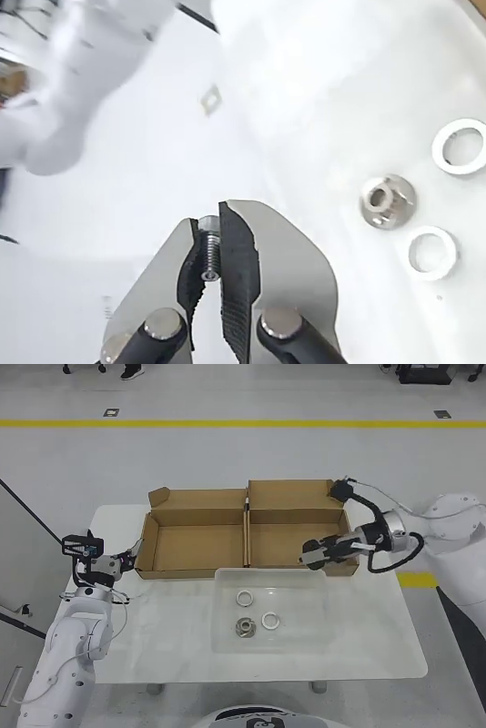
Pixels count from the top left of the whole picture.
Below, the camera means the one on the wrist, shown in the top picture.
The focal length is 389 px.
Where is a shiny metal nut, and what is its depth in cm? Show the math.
Location: (387, 200)
Opposite edges: (360, 202), (416, 202)
Size in the image = 416 - 360 = 56 px
Physical size: about 5.4 cm
Distance from the camera = focal length * physical size / size in the image = 389 * 5.4 / 56 = 37.5 cm
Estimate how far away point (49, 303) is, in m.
0.397
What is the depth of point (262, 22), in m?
0.611
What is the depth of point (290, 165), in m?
0.514
